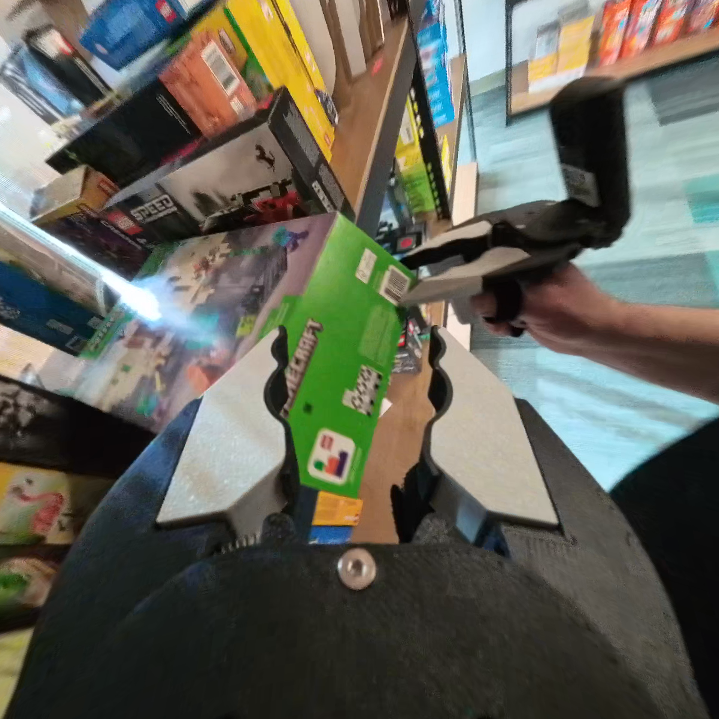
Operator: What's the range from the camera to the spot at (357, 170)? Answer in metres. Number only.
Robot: 0.422
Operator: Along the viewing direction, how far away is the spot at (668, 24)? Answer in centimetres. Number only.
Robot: 173.9
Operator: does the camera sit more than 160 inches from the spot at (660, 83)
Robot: No.
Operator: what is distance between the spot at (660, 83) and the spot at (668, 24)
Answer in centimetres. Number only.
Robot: 30.0
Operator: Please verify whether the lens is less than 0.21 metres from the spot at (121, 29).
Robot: No.
